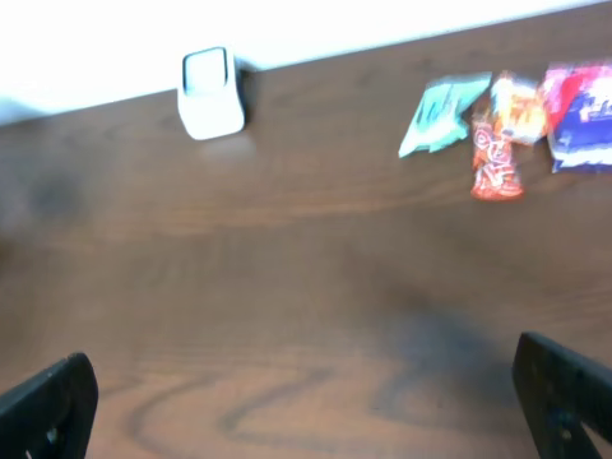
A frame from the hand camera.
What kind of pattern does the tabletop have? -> Dark brown wood grain
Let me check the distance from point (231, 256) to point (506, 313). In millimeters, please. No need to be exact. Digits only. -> 293
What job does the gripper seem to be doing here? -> It seems to be getting ready to pick up or sort the small items on the table.
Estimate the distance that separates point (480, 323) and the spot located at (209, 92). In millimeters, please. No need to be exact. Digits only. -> 457
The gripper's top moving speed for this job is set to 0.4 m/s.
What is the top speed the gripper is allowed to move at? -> 0.4 m/s
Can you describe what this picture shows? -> A dark wooden surface with a few colorful small wrapped packets on one side, a small white object near the far edge, and two black gripper fingers at the bottom corners.
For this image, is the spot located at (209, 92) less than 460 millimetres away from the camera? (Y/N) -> N
